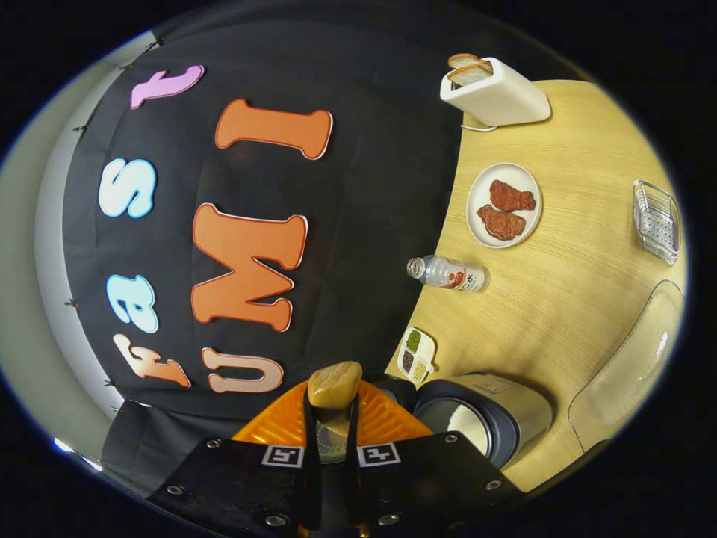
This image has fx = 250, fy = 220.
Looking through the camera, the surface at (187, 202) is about 48 centimetres away.
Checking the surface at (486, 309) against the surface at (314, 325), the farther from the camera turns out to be the surface at (314, 325).
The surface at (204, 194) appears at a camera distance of 48 centimetres.
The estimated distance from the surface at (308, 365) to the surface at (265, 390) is 25 centimetres.
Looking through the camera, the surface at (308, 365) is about 75 centimetres away.
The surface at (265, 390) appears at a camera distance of 78 centimetres.
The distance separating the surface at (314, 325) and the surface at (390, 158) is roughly 59 centimetres.
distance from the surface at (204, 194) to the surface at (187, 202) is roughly 5 centimetres
